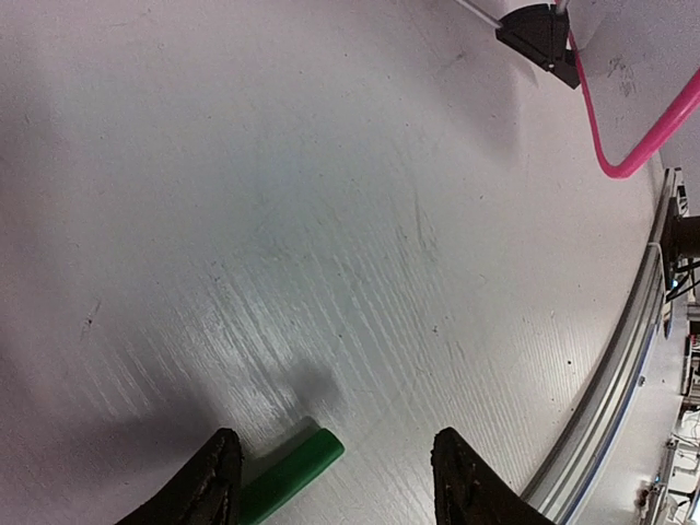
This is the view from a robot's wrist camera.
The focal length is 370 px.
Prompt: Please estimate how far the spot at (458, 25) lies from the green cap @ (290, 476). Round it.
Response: around 0.22 m

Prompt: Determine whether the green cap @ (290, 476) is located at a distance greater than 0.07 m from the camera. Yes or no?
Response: yes

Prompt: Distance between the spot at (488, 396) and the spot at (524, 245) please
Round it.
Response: around 0.08 m

